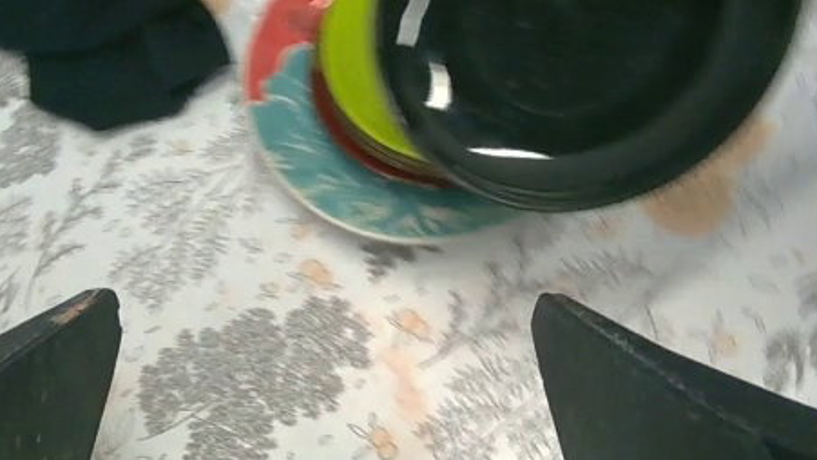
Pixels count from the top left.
Q: Where should a text box go to avoid covering the black plate at (566, 86), left or right?
A: Left.
Q: Is the right half of the image free of the part of the black plate at (566, 86)?
A: No.
